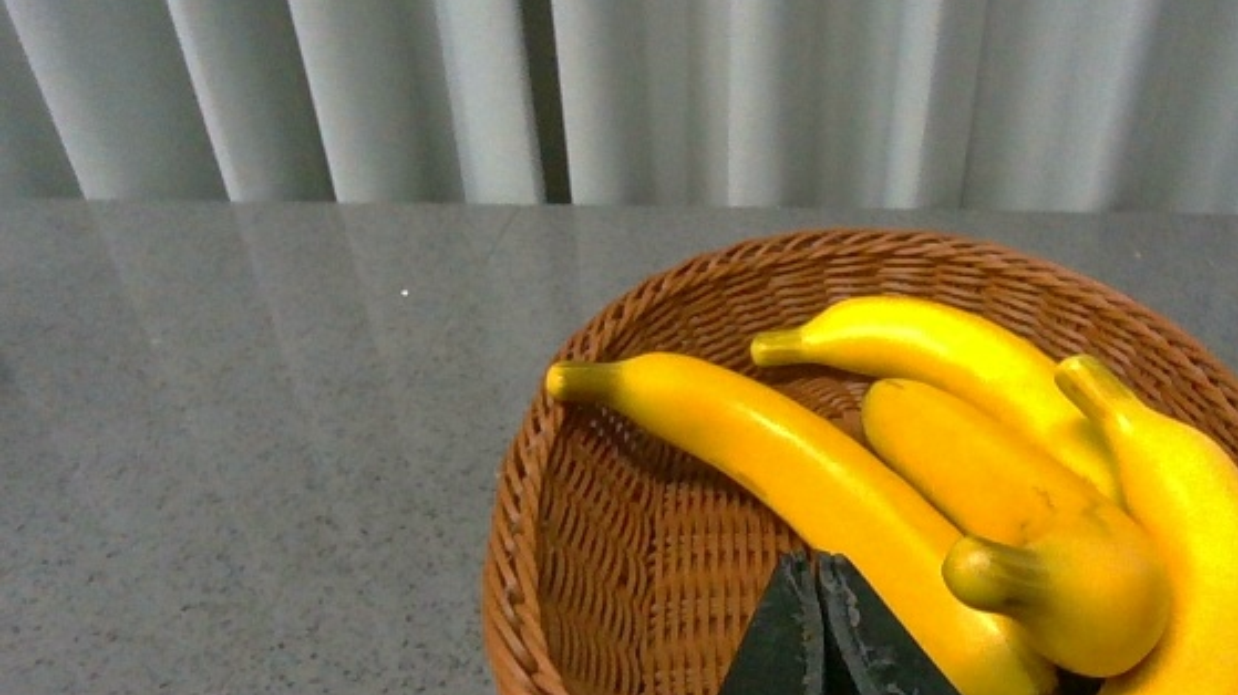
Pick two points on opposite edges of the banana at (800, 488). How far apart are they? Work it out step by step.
Physical size ≈ 17.4 cm
Opposite edges: (624, 359), (1055, 675)
Size in pixels = √((1055 - 624)² + (675 - 359)²) = 534 px
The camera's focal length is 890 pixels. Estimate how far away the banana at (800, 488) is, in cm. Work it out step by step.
Depth = focal length × physical size / size in pixels = 890 × 17.4 / 534 = 29.0 cm
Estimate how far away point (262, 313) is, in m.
0.50
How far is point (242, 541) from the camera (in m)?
0.34
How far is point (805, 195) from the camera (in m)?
0.65
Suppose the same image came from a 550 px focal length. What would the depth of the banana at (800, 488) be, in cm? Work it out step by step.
Depth = focal length × physical size / size in pixels = 550 × 17.4 / 534 = 17.9 cm
